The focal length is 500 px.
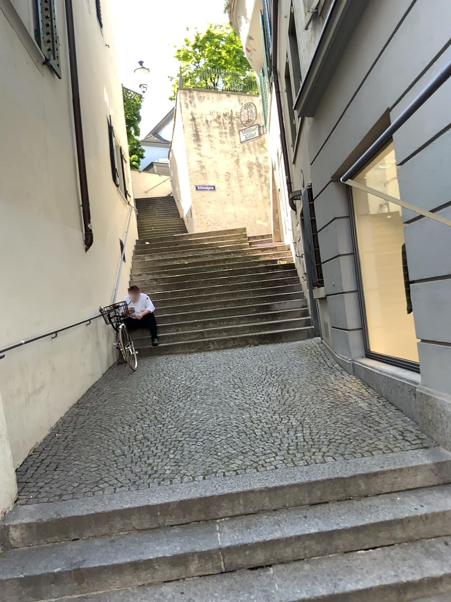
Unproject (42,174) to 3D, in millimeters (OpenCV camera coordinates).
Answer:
(-1827, -1241, 4973)

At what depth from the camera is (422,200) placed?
3.08m

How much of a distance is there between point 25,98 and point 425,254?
3716 millimetres

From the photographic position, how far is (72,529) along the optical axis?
2824 mm

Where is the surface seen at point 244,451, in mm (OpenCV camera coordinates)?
(124, 1055, 3475)

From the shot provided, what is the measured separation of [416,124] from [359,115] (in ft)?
3.70

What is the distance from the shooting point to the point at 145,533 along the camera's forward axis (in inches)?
109

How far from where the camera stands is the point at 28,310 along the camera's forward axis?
4234 millimetres

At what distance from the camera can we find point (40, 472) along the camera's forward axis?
3.48 metres

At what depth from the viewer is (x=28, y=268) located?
4.36m

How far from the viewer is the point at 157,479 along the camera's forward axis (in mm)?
3146

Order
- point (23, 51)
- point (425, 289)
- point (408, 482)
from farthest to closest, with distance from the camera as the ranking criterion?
1. point (23, 51)
2. point (425, 289)
3. point (408, 482)

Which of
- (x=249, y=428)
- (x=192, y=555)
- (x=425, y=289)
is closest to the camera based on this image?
(x=192, y=555)

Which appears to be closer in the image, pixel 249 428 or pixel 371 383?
pixel 249 428

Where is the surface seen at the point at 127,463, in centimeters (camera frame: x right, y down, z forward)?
(-69, 114, 349)

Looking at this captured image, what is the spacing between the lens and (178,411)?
15.3 ft

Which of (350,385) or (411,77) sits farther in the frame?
(350,385)

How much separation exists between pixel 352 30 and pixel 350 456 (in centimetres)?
327

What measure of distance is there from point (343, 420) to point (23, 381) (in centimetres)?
249

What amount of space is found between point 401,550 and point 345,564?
0.31 metres

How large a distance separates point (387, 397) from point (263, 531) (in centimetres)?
198

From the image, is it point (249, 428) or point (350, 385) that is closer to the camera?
point (249, 428)

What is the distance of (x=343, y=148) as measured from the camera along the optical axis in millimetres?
4570
